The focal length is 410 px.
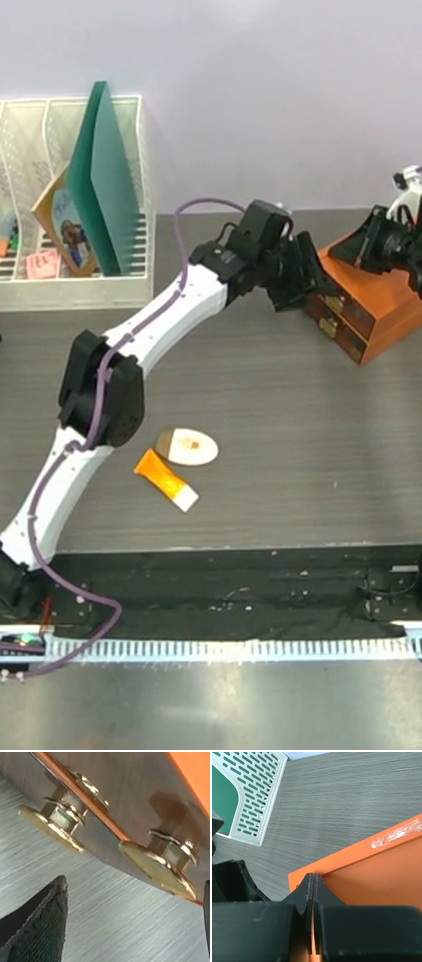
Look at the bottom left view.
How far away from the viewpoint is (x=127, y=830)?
0.187 meters

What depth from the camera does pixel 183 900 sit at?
397 millimetres

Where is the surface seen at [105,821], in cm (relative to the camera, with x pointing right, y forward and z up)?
(0.1, 19.2, 1.7)

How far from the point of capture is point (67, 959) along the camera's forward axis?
30.9 centimetres

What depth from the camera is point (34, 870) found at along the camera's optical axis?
0.264m

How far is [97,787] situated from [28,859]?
114 millimetres

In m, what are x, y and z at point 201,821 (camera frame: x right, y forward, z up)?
(0.030, 0.124, 0.011)

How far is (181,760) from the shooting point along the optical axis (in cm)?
9.9

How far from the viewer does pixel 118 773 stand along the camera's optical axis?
129mm

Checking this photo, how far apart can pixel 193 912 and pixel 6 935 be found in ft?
1.125

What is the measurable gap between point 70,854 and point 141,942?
0.428 feet

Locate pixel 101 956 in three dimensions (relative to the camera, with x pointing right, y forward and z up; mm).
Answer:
(-2, 334, -79)

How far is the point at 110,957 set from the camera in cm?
34.3

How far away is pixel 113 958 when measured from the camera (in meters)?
0.347

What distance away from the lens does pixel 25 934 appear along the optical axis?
0.096 metres
